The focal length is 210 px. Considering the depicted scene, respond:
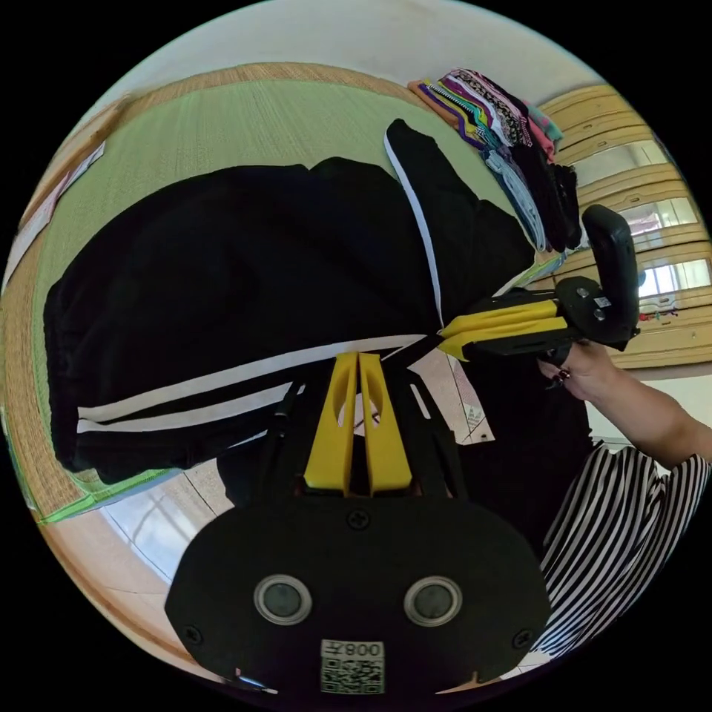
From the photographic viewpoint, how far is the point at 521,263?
1.524 feet

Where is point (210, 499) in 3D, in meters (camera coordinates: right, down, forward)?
(-0.624, 0.567, 0.619)

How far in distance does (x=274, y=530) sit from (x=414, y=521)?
0.126 feet

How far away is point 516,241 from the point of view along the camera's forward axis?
470 mm

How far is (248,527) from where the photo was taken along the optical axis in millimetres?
43

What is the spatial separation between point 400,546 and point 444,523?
14 mm

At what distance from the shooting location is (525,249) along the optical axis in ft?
1.632

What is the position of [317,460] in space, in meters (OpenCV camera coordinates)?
(-0.015, 0.035, 0.068)

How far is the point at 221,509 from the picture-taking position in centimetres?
62.9

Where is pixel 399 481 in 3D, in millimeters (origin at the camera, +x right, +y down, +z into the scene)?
(13, 40, 63)

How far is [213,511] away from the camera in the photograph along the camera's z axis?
61.8cm

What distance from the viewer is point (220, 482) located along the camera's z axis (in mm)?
651

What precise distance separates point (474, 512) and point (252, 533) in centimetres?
6.3

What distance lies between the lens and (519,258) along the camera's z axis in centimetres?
46.4

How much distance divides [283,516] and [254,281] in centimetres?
18.1

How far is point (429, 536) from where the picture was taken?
0.139 feet

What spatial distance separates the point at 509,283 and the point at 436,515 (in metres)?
0.555
